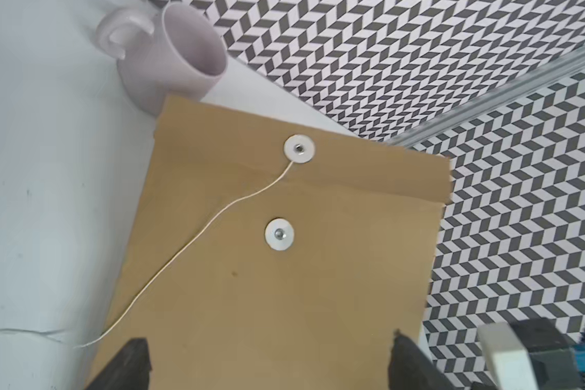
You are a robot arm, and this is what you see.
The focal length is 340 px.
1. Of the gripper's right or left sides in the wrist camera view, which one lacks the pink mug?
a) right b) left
a
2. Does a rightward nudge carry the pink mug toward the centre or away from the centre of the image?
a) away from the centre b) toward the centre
b
